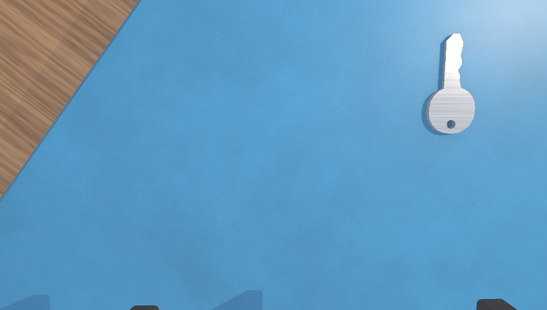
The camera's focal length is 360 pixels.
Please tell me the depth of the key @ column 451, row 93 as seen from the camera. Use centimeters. 16.1 cm
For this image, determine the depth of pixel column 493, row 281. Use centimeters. 17.7 cm
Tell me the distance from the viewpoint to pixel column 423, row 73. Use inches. 6.4 in
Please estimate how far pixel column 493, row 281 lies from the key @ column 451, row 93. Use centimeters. 9.5 cm
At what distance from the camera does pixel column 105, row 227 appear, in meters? 0.171 m
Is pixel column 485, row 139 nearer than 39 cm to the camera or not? yes
